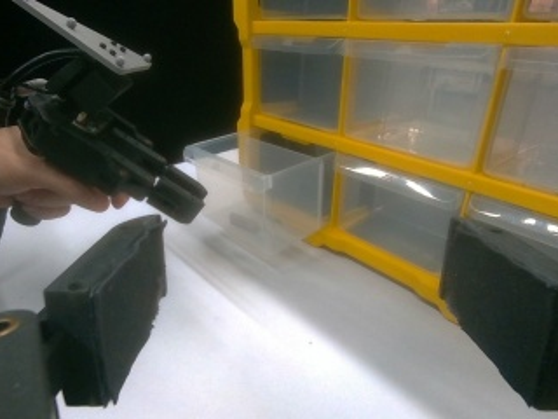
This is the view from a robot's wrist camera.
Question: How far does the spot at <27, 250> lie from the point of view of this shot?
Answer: 38.0cm

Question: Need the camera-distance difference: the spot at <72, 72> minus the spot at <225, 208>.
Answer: -11.4cm

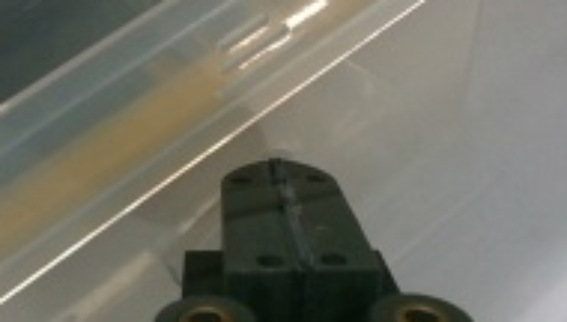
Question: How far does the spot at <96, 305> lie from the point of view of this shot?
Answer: 11.3cm

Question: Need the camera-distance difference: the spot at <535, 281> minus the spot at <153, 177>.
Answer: 7.6cm

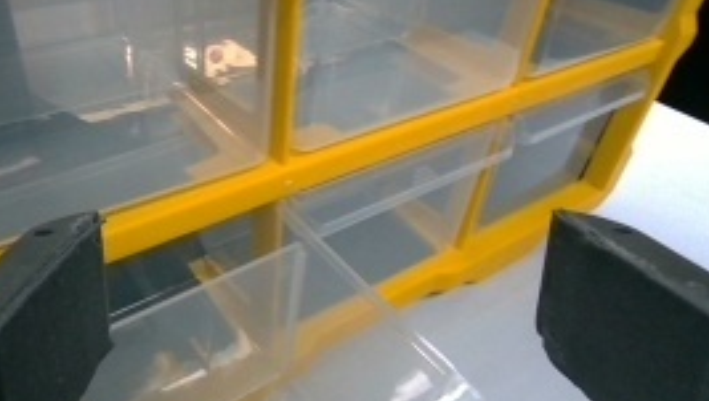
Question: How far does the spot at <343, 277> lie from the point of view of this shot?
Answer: 18.2cm

